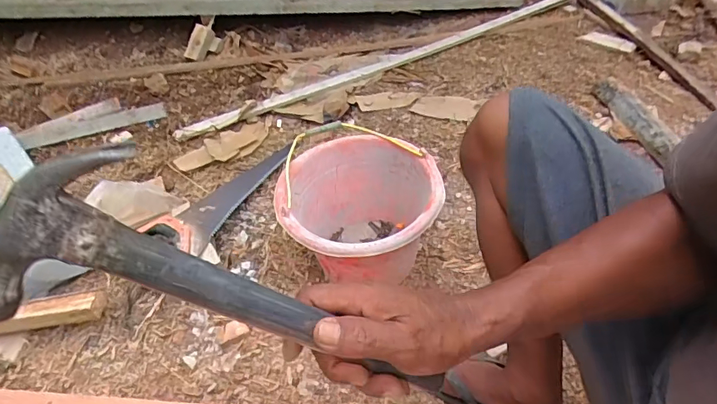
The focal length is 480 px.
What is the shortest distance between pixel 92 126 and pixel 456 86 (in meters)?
1.180

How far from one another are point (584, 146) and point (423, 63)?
122.9cm

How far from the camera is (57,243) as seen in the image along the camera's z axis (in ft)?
0.755

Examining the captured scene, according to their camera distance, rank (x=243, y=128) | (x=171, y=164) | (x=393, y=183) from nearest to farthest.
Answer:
(x=393, y=183) < (x=171, y=164) < (x=243, y=128)

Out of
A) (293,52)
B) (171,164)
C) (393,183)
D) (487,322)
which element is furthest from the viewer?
(293,52)

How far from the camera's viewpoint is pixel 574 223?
48.4 centimetres

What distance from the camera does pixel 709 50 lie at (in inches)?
57.45

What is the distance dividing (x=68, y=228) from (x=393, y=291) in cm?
19.6

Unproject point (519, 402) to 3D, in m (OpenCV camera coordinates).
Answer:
(0.219, 0.272, 0.646)

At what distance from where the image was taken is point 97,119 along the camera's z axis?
155.8cm

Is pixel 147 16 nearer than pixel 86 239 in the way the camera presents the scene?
No

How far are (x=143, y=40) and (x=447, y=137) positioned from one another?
57.16 inches

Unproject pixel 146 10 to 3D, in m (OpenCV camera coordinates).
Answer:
(-0.892, -0.805, 1.999)

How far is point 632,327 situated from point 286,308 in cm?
30.1

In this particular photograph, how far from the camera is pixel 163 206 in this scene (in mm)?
1168

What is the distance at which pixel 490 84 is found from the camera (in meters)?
1.491

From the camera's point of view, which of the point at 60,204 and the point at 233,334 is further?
the point at 233,334

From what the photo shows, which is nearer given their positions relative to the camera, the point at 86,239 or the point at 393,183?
the point at 86,239

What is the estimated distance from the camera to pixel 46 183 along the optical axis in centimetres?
21.9

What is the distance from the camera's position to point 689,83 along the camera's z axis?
4.499 feet

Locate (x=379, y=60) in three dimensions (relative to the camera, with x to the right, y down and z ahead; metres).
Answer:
(0.075, -0.501, 1.685)

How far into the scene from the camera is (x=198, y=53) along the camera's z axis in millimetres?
1896

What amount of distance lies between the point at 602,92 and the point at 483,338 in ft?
3.988
